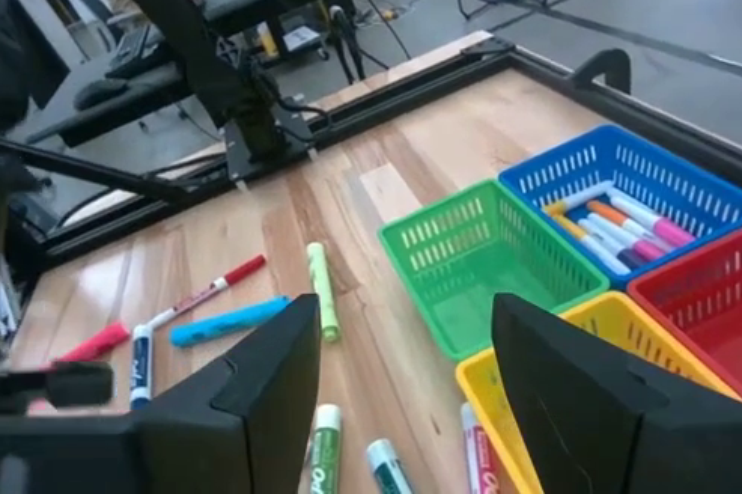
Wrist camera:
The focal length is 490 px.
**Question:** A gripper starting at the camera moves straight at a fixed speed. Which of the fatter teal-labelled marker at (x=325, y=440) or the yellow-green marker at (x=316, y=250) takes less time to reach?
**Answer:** the fatter teal-labelled marker

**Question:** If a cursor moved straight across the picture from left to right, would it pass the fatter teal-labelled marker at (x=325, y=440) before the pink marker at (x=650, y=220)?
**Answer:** yes

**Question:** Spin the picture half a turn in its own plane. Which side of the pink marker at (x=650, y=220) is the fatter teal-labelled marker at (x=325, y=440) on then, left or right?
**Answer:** right

